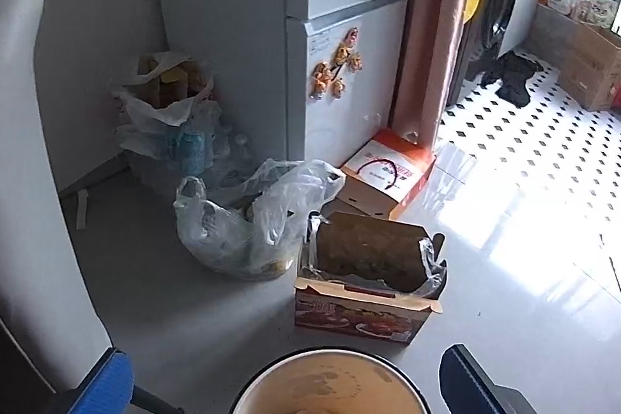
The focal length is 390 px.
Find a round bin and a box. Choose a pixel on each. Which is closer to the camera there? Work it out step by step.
Round bin: pixel (356, 386), depth ~ 53.1 cm
Box: pixel (388, 170), depth ~ 111.3 cm
Depths: 53.1 < 111.3
Closer: round bin
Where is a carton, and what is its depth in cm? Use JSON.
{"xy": [353, 245], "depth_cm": 77.9}
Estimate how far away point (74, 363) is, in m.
0.311
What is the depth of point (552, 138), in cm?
145.0
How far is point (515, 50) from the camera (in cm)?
197.3
